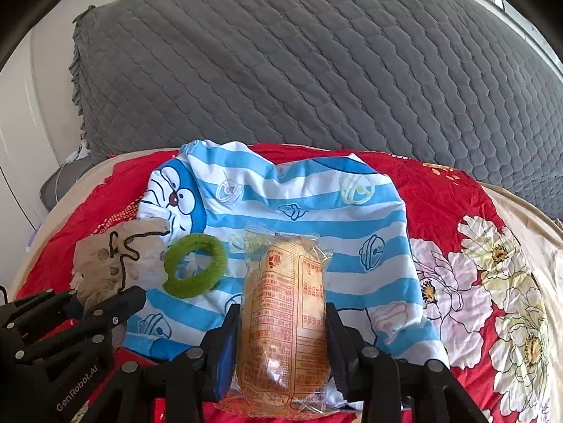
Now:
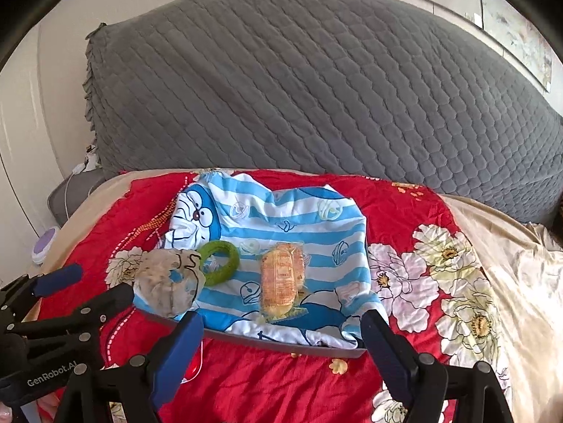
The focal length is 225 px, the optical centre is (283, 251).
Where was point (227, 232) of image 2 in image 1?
[214, 221]
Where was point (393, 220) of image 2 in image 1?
[433, 208]
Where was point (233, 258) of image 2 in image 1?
[219, 258]
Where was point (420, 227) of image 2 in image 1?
[465, 218]
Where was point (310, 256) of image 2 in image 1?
[329, 256]
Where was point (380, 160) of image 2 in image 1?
[407, 136]
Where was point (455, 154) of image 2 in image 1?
[488, 136]
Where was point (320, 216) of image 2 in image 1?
[342, 198]
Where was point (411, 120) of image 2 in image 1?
[441, 93]
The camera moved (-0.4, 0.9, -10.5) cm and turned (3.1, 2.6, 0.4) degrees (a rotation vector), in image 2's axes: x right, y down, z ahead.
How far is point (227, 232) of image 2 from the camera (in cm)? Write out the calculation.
Same point in image 1: (214, 221)
Lens distortion: small
With the camera's turn undone = (214, 221) rotated by (-3.1, -2.6, -0.4) degrees = (203, 233)
Parallax in x = 203 − 227 = -24 px
Pixels from centre = 203 − 283 = -80 px
Depth = (focal length × move right − pixels from centre × move ahead) / parallax = (225 × (-0.4) − (-80) × (-10.5)) / (-24) = (-90 − 840) / (-24) = -930 / (-24) = 38.8 cm
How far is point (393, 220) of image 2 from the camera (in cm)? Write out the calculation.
Same point in image 1: (433, 208)
Lens distortion: too large to triangulate
Depth ≈ 38.8 cm
